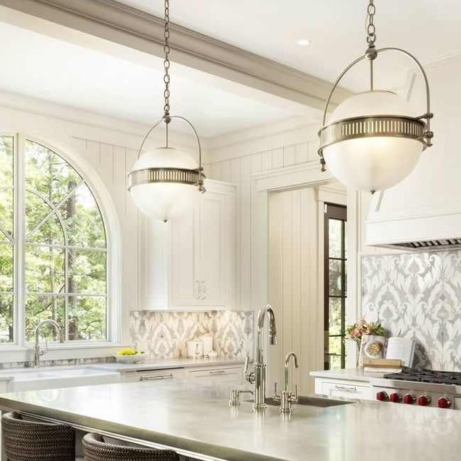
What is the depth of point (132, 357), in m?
5.930
